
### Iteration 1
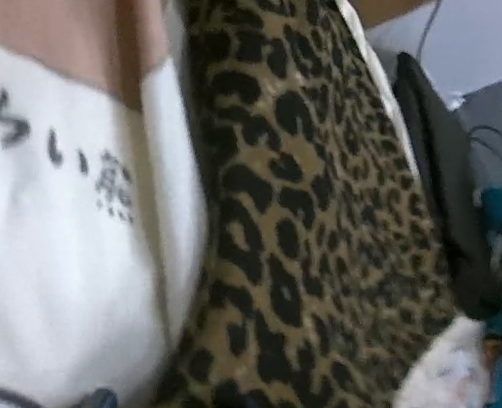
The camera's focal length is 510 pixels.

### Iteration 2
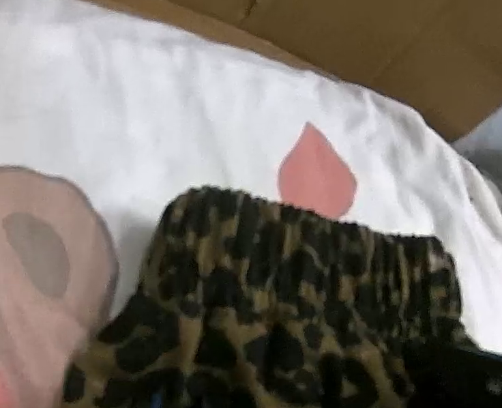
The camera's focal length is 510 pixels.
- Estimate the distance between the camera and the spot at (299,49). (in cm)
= 39.3
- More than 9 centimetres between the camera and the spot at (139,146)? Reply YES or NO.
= YES
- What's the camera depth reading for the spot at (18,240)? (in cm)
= 16.4
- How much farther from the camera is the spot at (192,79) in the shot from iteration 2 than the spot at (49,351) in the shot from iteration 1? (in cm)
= 14.8
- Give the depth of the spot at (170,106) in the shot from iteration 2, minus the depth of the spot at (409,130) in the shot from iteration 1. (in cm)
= -30.4
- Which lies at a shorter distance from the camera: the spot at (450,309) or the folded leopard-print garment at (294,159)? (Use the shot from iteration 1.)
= folded leopard-print garment at (294,159)
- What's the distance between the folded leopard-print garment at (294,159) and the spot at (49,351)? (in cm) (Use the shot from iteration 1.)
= 13.9
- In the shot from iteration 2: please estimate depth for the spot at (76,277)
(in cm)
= 17.0
